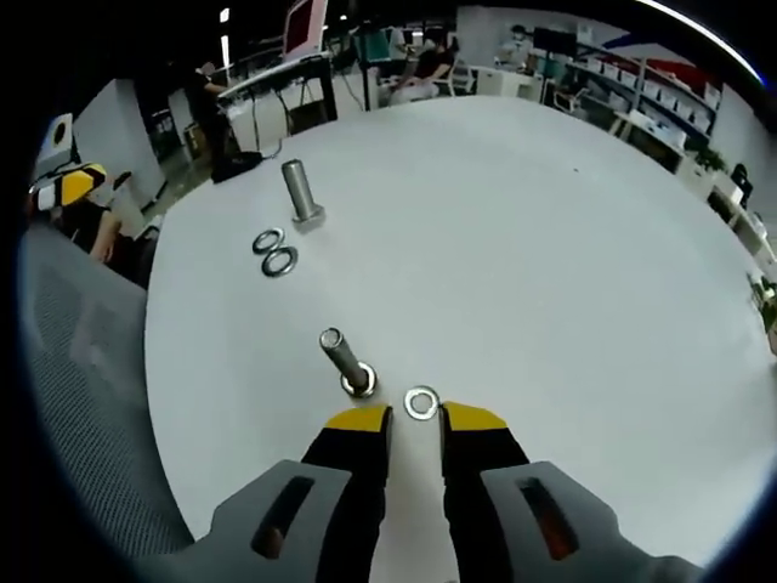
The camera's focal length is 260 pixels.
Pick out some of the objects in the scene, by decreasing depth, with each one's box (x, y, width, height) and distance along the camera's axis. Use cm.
- white desk: [470, 66, 71, 36], 225.5 cm
- silver metal washer: [253, 227, 32, 28], 23.1 cm
- silver metal washer: [261, 247, 38, 31], 21.0 cm
- silver metal bolt: [282, 159, 42, 64], 19.1 cm
- silver metal washer: [404, 385, 35, 35], 13.4 cm
- silver metal washer: [340, 362, 36, 36], 13.1 cm
- silver metal bolt: [319, 328, 57, 70], 12.1 cm

